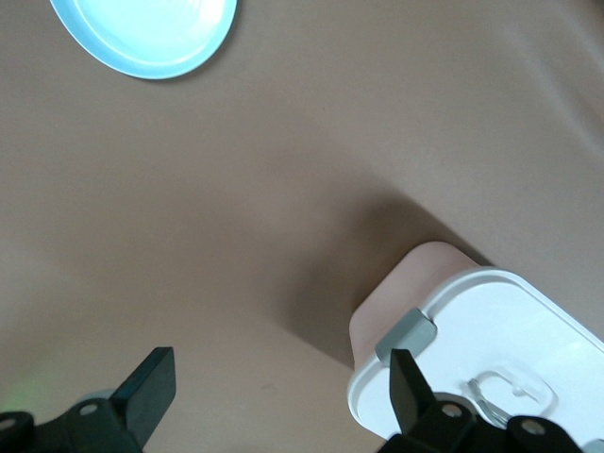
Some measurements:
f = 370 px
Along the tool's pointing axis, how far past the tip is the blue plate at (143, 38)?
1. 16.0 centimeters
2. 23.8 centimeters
2. 23.8 centimeters
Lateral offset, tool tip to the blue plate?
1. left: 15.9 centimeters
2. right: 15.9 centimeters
1. left: 15.9 centimeters
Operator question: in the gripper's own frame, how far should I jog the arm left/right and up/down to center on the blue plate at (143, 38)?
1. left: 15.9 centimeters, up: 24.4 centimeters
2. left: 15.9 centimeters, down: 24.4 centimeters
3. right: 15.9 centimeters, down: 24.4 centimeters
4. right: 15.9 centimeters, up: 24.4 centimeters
1. left: 15.9 centimeters, up: 24.4 centimeters
